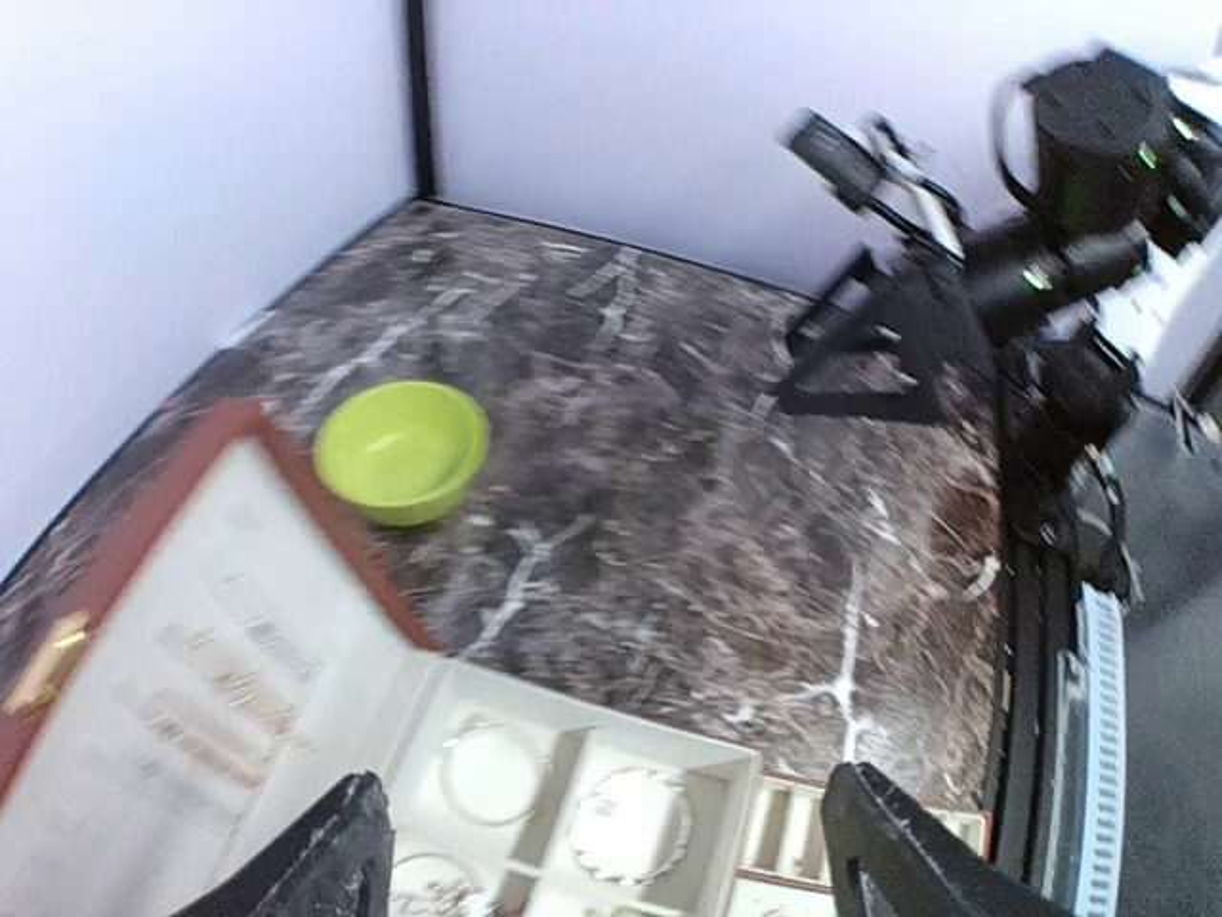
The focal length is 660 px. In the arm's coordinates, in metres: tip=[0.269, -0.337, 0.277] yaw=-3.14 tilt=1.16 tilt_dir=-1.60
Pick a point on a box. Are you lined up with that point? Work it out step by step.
Box: pixel (579, 803)
Going straight down, the gripper lands at: (570, 906)
Gap right in the image: about 0.004 m
Gap up in the image: about 0.057 m
Image right, in the arm's axes = (cos(yaw), sin(yaw)) = (cos(-3.14), sin(-3.14)) = (-1.000, -0.002)
Image up, in the arm's axes = (-sin(yaw), cos(yaw)) = (0.002, -1.000)
Move = gap right * image right + gap up * image up = 0.004 * (-1.000, -0.002) + 0.057 * (0.002, -1.000) = (-0.004, -0.057) m
Goal = tip + move = (0.269, -0.337) + (-0.004, -0.057) = (0.265, -0.394) m
Length of the move = sqrt((-0.004)^2 + (-0.057)^2) = 0.057 m
Lined up (within 0.02 m)? 0.057 >= 0.02, so no
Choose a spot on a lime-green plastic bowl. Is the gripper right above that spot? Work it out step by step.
Lime-green plastic bowl: pixel (401, 449)
Going straight down, the gripper lands at: (570, 906)
Gap right in the image: about -0.130 m
Gap up in the image: about 0.298 m
Image right, in the arm's axes = (cos(yaw), sin(yaw)) = (cos(-3.14), sin(-3.14)) = (-1.000, -0.002)
Image up, in the arm's axes = (-sin(yaw), cos(yaw)) = (0.002, -1.000)
Move = gap right * image right + gap up * image up = -0.130 * (-1.000, -0.002) + 0.298 * (0.002, -1.000) = (0.131, -0.298) m
Goal = tip + move = (0.269, -0.337) + (0.131, -0.298) = (0.400, -0.635) m
Length of the move = sqrt(0.131^2 + (-0.298)^2) = 0.326 m
Lined up (within 0.02 m)? 0.326 >= 0.02, so no
